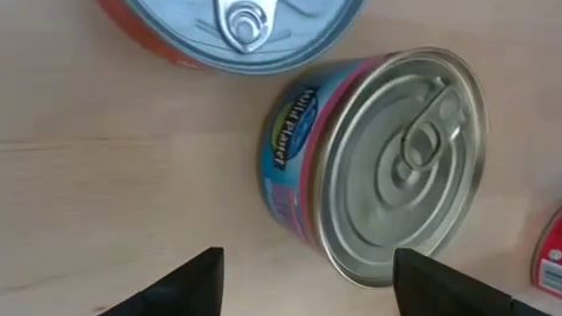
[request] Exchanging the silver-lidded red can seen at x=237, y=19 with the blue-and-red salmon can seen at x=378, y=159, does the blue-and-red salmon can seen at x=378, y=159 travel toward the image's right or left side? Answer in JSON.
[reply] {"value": "left"}
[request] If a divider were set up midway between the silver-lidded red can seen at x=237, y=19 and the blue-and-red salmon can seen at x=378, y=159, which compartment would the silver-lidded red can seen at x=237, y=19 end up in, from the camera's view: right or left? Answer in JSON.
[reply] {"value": "left"}
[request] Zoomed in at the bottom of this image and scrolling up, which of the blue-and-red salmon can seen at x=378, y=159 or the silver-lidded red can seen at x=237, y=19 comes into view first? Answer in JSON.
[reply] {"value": "the blue-and-red salmon can"}
